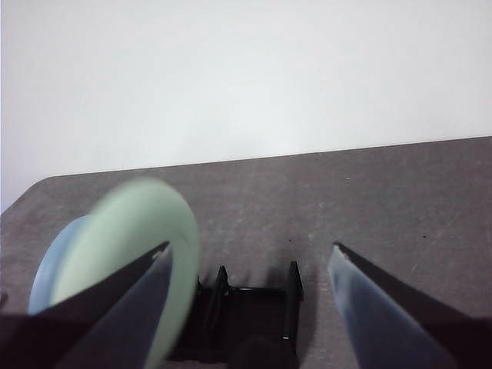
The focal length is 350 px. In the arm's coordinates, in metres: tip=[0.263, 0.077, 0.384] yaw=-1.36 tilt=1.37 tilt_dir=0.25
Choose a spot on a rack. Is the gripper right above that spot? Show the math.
Rack: at (254, 308)
Where the gripper would land: below the image
Gap right in the image ≈ -0.057 m
Gap up in the image ≈ 0.248 m
Image right, in the arm's axes = (cos(yaw), sin(yaw)) = (cos(-1.36), sin(-1.36)) = (0.209, -0.978)
Image up, in the arm's axes = (-sin(yaw), cos(yaw)) = (0.978, 0.209)
Move = gap right × image right + gap up × image up = -0.057 × (0.209, -0.978) + 0.248 × (0.978, 0.209) = (0.231, 0.108) m
Target = tip + move = (0.263, 0.077) + (0.231, 0.108) = (0.494, 0.185) m
Length of the move = √(0.231² + 0.108²) = 0.255 m
Lined up (within 0.02 m)? 0.255 ≥ 0.02, so no
